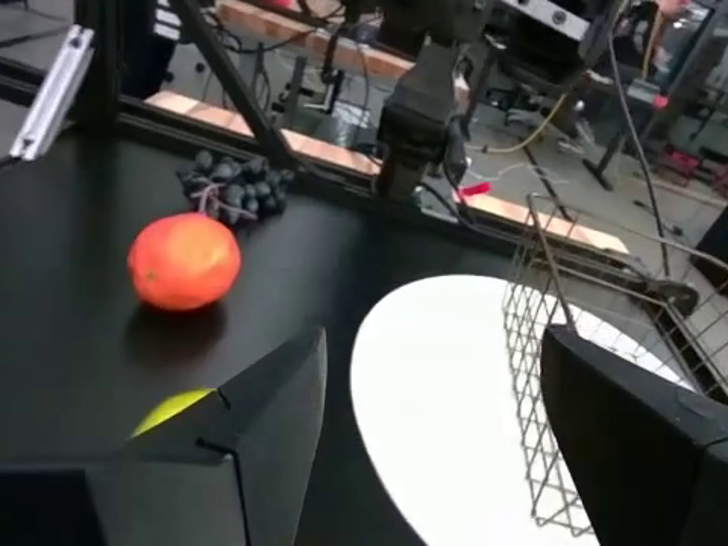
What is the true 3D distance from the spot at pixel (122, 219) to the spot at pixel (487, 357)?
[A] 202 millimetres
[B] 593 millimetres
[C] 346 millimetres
C
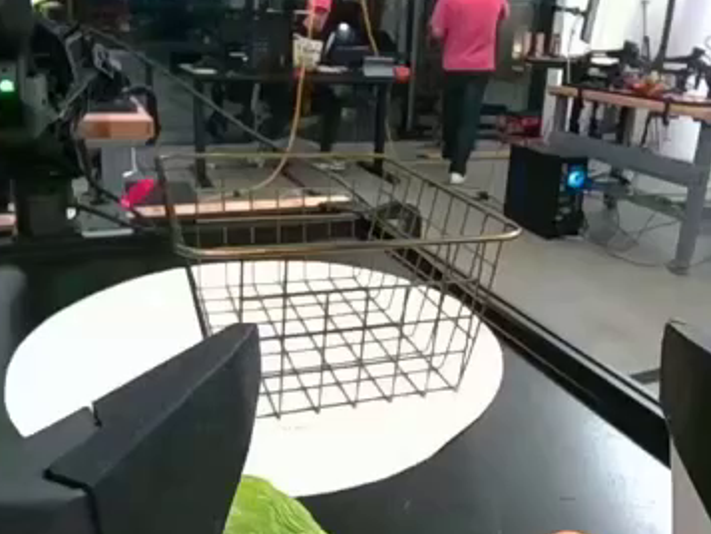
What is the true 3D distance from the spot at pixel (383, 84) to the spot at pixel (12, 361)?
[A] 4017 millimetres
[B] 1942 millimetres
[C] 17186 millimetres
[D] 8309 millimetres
A
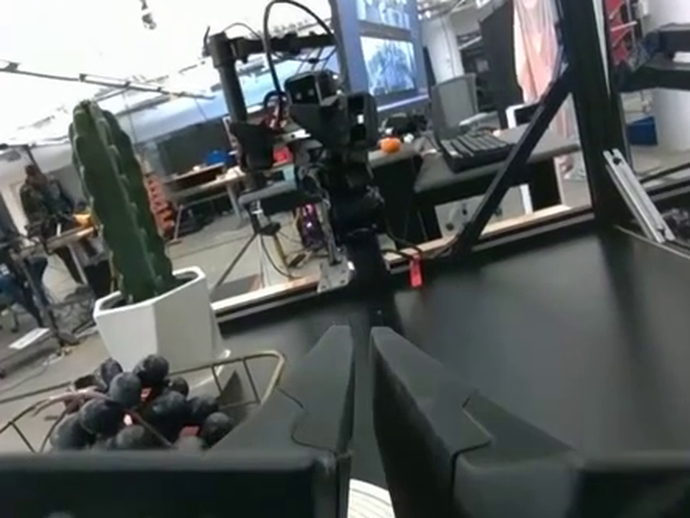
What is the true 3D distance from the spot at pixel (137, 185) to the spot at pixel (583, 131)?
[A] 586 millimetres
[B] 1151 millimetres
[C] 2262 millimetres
A
